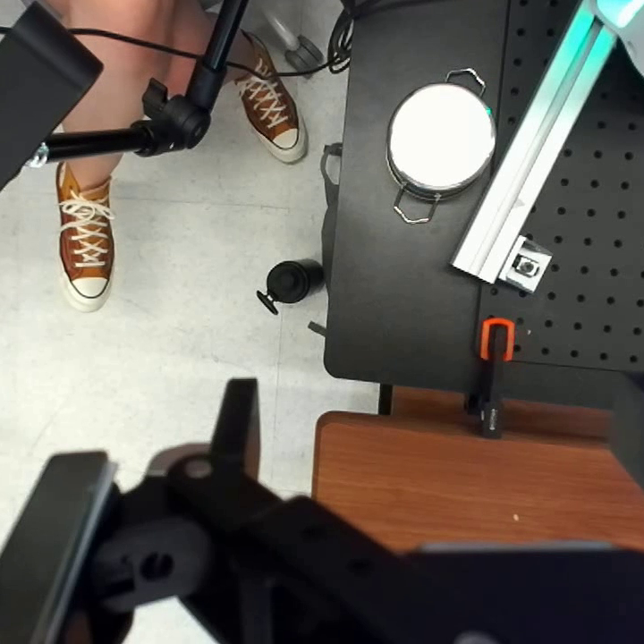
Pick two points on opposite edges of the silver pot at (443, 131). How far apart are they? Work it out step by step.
Physical span ≈ 8.5 cm
Opposite edges: (387, 153), (494, 139)
Apparent span = √((494 − 387)² + (153 − 139)²) = 108 px
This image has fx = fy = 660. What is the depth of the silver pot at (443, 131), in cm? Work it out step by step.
Depth = focal length × physical span / apparent span = 660 × 8.5 / 108 = 51.9 cm
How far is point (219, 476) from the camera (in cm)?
11.3
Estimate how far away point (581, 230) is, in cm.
59.3
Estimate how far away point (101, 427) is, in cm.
157.8
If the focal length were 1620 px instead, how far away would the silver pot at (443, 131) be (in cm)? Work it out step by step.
Depth = focal length × physical span / apparent span = 1620 × 8.5 / 108 = 127.5 cm
